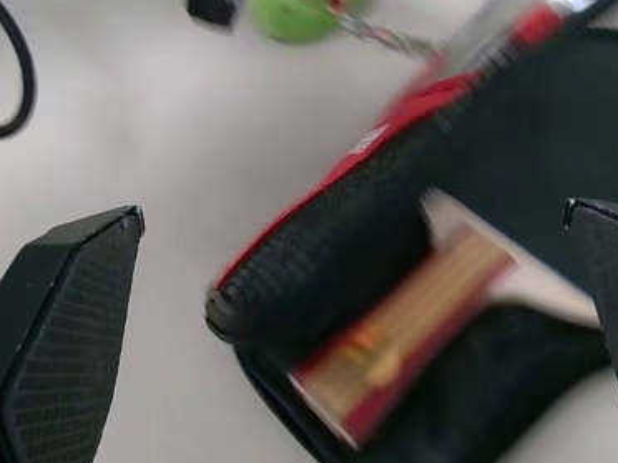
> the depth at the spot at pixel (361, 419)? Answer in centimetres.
25.2 cm.
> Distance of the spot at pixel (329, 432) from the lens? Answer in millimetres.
252 mm.
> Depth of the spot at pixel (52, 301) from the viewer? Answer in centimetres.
7.1 cm.
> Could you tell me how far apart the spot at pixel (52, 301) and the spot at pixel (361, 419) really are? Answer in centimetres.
19.7 cm.
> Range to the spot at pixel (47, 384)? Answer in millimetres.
69 mm.
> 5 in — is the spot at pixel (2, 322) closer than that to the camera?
Yes.
